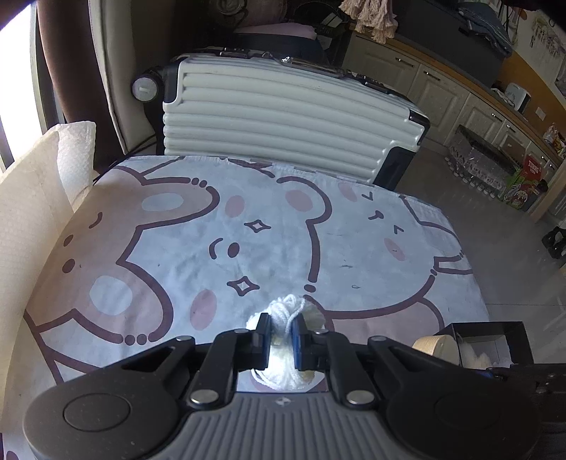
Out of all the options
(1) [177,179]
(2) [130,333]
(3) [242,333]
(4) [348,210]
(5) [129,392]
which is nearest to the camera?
(5) [129,392]

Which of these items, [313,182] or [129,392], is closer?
[129,392]

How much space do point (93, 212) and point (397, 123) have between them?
538 millimetres

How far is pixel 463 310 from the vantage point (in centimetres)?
35.4

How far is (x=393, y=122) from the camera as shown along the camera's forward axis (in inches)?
15.53

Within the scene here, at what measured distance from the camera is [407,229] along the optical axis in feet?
1.47

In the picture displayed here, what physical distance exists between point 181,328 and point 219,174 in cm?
26.6

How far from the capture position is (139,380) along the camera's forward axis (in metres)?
0.06

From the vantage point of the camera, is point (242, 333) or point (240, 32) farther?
point (240, 32)

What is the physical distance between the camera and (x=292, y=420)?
0.172ft

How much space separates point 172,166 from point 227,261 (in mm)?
224

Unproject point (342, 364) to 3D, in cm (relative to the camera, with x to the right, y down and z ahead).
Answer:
(1.9, 3.3, 7.5)

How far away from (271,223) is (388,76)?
1139 millimetres

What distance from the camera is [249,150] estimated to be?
448 millimetres

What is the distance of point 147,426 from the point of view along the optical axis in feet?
0.15

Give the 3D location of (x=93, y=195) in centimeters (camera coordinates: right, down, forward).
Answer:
(-32.1, -10.6, 35.8)

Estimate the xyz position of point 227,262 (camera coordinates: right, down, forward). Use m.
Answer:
(-0.068, 0.006, 0.325)

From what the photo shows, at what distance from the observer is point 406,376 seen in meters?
0.06

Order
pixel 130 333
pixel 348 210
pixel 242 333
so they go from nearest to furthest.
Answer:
pixel 242 333, pixel 130 333, pixel 348 210

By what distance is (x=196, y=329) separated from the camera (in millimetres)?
265

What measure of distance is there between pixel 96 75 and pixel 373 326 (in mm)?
551

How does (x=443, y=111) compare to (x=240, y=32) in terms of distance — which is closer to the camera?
(x=240, y=32)

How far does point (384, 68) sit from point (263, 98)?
99.6 centimetres
